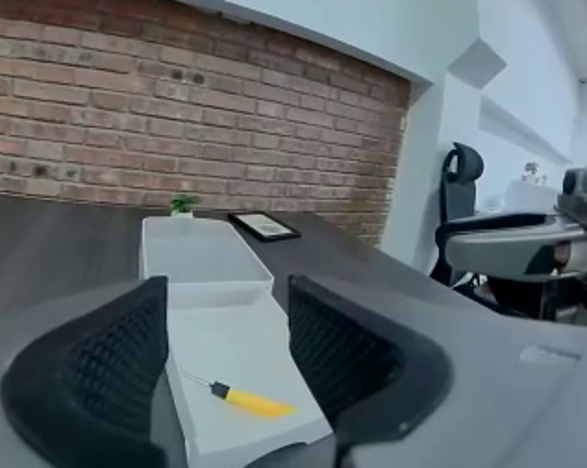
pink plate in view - False
